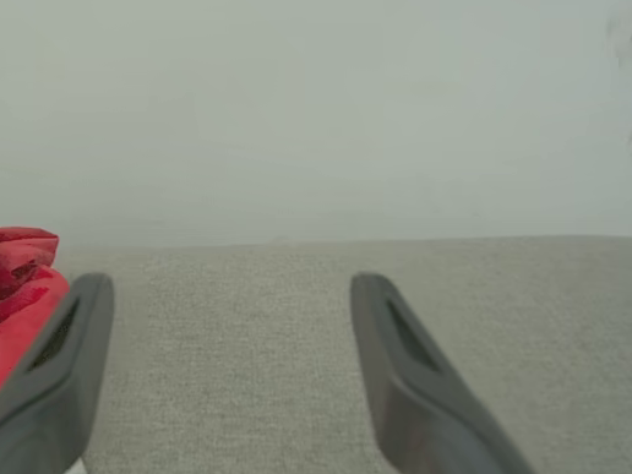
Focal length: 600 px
how far is the pale wall at (227, 6) from the point at (181, 407) in real life
Answer in inches.
14.7in
Is the point at (631, 303) further back in the scene than the pale wall at (227, 6)?
No
What's the camera's distance to the point at (530, 157), in inches?
23.4in
What's the camera's distance to the point at (277, 50), in inches?
21.2in
How far back from the lens is the point at (132, 168), in inches?
22.7in
is the point at (272, 169) behind the point at (181, 407) depth-wise
Yes
Range to the point at (506, 234), in inches?
24.7in
